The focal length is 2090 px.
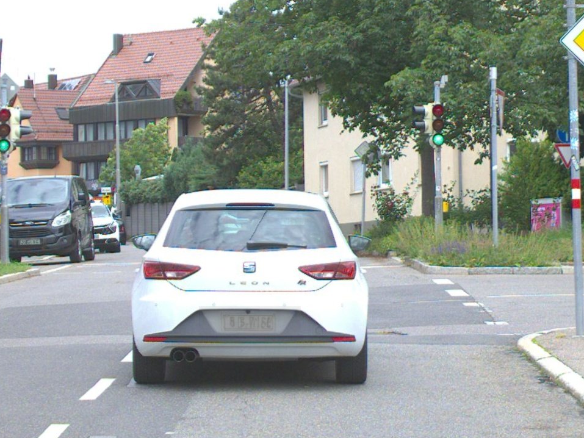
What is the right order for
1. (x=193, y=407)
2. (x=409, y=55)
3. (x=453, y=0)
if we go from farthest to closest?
(x=409, y=55)
(x=453, y=0)
(x=193, y=407)

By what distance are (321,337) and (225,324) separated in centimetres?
78

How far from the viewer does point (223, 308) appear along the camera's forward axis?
567 inches

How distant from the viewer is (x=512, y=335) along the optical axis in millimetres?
20591

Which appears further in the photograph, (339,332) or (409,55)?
(409,55)

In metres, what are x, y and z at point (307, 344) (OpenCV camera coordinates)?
(0.11, 0.86, 14.42)

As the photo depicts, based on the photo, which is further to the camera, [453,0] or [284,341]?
[453,0]

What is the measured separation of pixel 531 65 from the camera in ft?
129

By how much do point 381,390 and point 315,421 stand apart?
5.33ft

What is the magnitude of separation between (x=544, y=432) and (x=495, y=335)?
773cm

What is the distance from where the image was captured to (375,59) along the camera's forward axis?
46.7 meters

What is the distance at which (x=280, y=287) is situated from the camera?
568 inches

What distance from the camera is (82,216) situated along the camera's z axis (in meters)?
45.4

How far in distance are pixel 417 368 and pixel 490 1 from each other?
29.0 m

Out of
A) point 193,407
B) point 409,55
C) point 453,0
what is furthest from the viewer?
point 409,55

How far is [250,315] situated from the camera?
14138 mm

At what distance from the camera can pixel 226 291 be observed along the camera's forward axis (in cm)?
1442

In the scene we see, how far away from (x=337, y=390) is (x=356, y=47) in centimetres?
3136

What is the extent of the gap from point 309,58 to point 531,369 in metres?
30.3

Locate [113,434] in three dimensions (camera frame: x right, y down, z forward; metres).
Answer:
(-1.06, 1.28, 12.52)

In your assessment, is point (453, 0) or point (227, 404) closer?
point (227, 404)

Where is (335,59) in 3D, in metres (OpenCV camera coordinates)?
(0.97, -3.52, 46.40)

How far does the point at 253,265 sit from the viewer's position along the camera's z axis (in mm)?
14440
